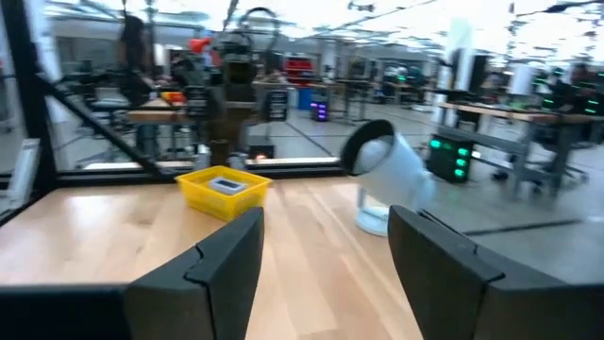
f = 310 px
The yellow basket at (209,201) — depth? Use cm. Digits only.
55.7
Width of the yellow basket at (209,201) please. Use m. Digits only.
0.167
